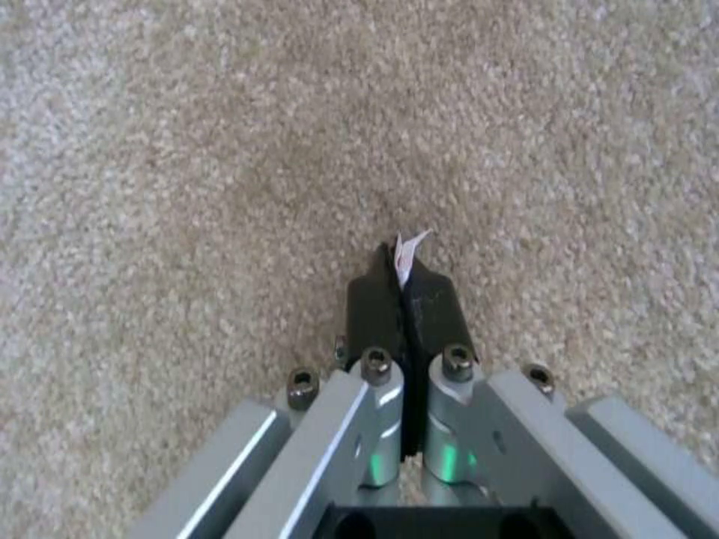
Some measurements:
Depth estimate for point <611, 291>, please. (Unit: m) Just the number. 0.126
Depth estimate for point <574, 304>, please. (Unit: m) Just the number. 0.127
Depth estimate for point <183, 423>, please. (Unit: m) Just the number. 0.132
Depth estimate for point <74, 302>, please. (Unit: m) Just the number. 0.133
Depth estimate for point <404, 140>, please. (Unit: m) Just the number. 0.130
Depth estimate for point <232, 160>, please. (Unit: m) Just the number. 0.133
